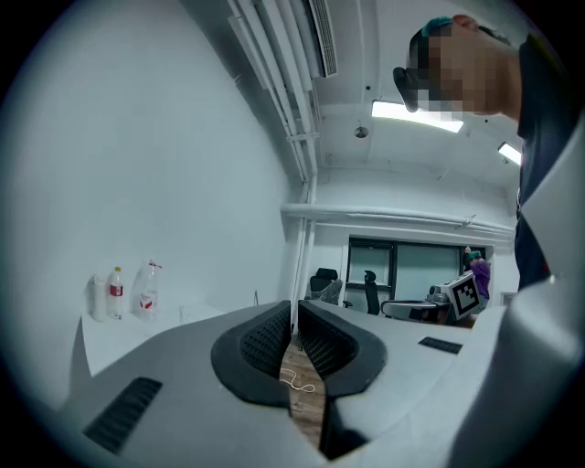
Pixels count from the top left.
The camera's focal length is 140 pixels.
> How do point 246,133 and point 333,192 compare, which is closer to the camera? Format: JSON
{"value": "point 246,133"}
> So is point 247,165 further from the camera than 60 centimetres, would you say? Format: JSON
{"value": true}
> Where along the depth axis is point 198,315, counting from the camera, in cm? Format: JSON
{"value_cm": 70}
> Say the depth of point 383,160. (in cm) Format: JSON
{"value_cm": 228}
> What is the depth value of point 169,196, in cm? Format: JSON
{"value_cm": 63}
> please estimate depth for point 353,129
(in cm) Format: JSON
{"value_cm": 182}
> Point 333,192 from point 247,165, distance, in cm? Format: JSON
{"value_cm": 160}
